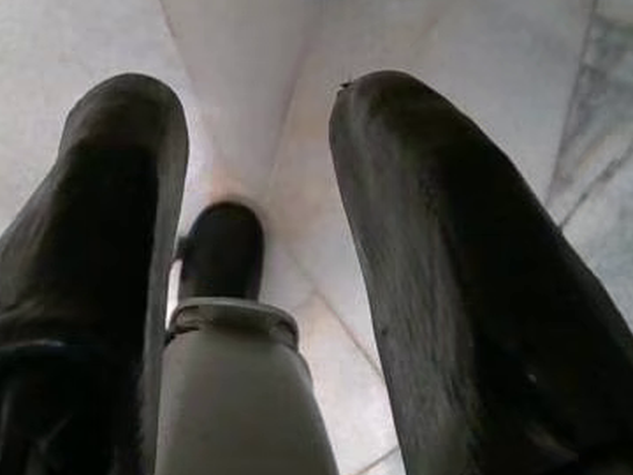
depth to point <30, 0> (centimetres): 59.2
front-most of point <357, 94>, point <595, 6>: point <357, 94>
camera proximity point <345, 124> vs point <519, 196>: point <519, 196>
